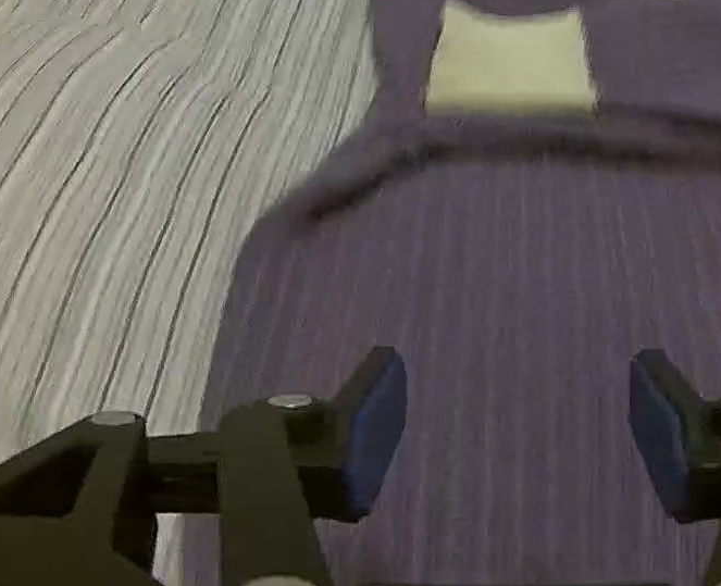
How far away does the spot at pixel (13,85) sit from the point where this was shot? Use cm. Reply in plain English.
37.8 centimetres or so.
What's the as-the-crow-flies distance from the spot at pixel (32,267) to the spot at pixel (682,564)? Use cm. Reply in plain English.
It comes to 26.4 centimetres.
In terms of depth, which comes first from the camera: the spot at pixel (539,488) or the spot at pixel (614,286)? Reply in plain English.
That would be the spot at pixel (539,488).
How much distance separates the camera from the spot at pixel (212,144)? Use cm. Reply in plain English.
Estimated at 35.7 centimetres.
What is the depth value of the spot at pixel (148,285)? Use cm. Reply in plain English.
31.0 centimetres or so.
